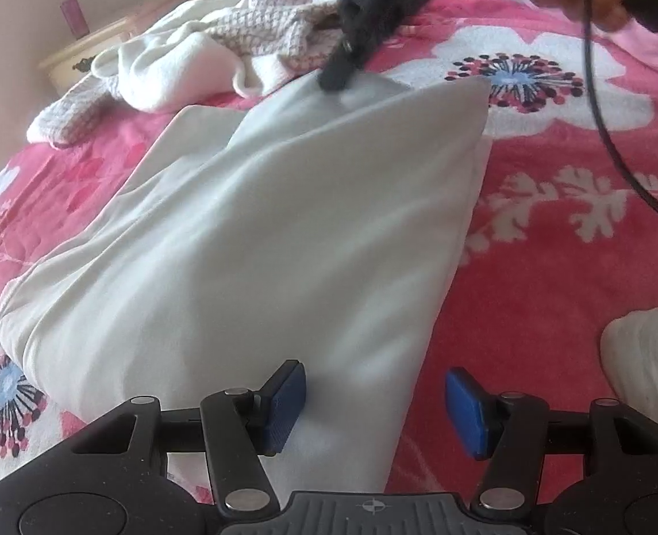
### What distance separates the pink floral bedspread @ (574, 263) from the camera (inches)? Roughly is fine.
Looks like 8 inches.

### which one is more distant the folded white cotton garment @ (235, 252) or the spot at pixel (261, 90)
The spot at pixel (261, 90) is deeper.

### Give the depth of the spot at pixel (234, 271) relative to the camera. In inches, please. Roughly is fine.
Estimated at 7 inches.

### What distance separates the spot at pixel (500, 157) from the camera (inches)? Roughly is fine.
I'd estimate 11 inches.

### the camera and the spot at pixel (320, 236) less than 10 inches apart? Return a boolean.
true

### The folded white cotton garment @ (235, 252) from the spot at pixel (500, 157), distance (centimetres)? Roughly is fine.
Just about 19 centimetres.

